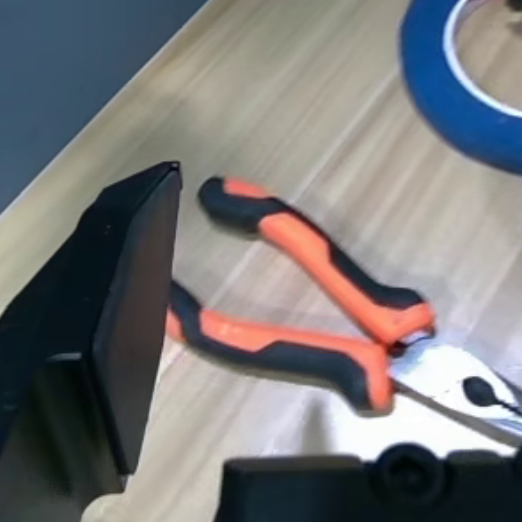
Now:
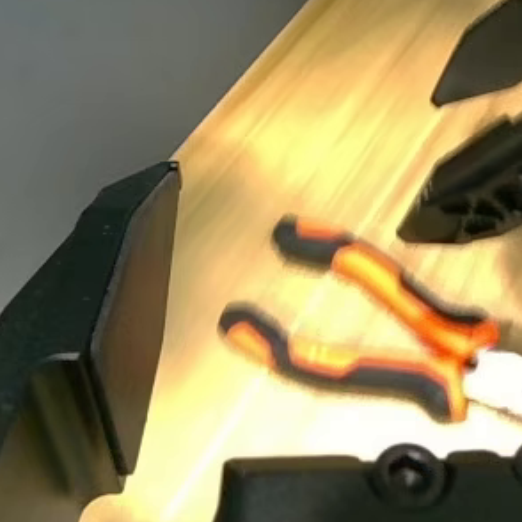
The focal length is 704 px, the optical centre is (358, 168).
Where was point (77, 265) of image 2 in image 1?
on the gripper
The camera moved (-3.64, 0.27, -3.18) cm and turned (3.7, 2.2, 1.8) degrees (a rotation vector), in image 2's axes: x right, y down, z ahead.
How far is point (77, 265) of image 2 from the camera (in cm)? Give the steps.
Match in image 1: it moves with the camera, so can't triangulate
Depth ≈ 9.1 cm
